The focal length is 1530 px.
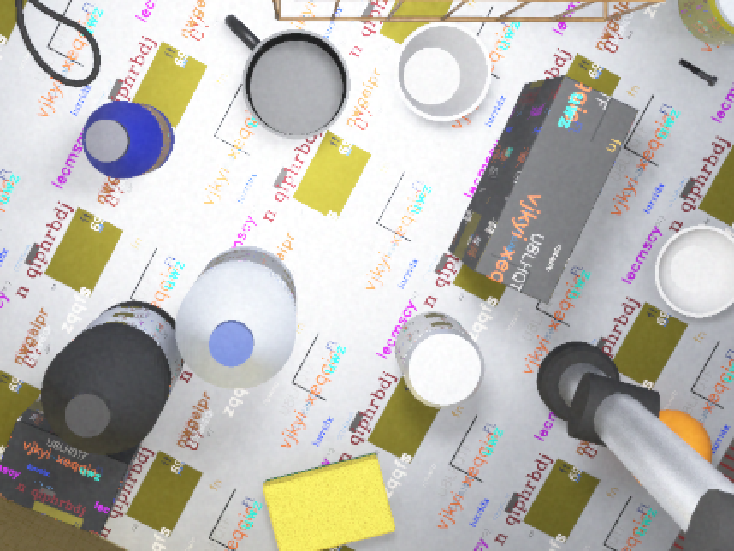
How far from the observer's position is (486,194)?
126.0 cm

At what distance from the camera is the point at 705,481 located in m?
0.895

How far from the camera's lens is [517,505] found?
1.371 metres

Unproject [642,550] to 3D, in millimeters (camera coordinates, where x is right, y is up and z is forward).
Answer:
(250, -249, 1380)

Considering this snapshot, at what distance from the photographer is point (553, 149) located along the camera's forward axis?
113.9 centimetres

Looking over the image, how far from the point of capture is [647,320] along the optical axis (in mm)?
1360

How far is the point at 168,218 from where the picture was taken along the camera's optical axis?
1.333 metres

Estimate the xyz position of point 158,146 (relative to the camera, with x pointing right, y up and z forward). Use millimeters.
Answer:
(-161, 99, 1187)

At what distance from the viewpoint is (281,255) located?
1.340 m

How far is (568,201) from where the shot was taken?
1143 mm

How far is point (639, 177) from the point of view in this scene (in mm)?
1348
